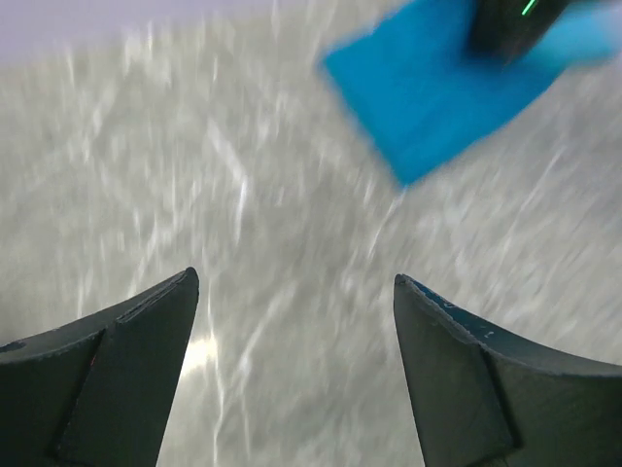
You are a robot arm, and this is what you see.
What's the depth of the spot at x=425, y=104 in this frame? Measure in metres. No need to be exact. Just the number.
0.49
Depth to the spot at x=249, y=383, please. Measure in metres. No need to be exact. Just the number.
0.37
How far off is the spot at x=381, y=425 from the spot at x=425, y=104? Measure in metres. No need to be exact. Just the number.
0.39
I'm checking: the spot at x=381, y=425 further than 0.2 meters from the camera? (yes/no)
yes
